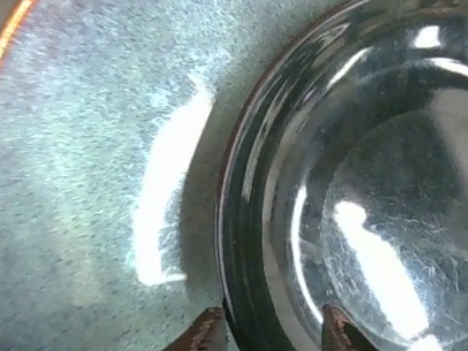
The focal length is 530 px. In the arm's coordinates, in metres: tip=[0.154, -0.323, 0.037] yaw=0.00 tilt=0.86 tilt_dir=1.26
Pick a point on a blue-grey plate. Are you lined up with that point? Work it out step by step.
Blue-grey plate: pixel (123, 69)
Going straight down, the gripper lands at: (268, 317)
Error right in the image ≈ -0.039 m
Error up in the image ≈ 0.069 m
Image right, in the arm's axes = (cos(yaw), sin(yaw)) = (cos(0.00), sin(0.00)) = (1.000, 0.000)
Image up, in the arm's axes = (-sin(yaw), cos(yaw)) = (0.000, 1.000)
Move = error right × image right + error up × image up = -0.039 × (1.000, 0.000) + 0.069 × (0.000, 1.000) = (-0.039, 0.069) m
New position = tip + move = (0.154, -0.323) + (-0.039, 0.069) = (0.115, -0.254) m
Length of the move = √((-0.039)² + 0.069²) = 0.079 m
Lined up (within 0.02 m)? 0.079 ≥ 0.02, so no
